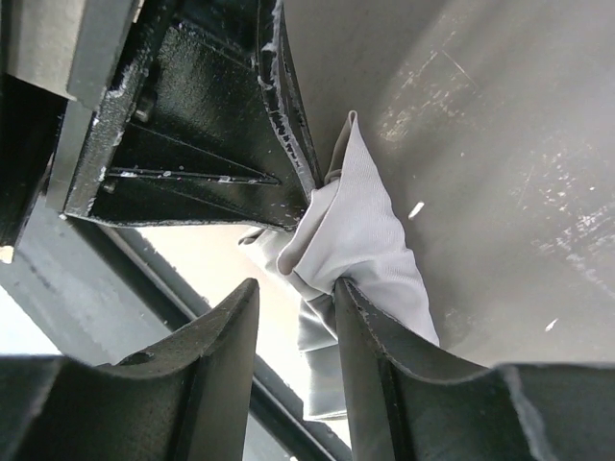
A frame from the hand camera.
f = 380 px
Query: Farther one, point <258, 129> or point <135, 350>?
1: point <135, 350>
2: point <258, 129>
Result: 1
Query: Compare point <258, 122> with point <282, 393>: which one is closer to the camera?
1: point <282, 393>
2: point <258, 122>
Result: 2
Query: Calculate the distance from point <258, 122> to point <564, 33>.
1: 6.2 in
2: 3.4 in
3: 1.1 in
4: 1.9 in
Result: 2
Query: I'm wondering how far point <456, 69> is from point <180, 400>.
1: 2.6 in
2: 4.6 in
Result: 2
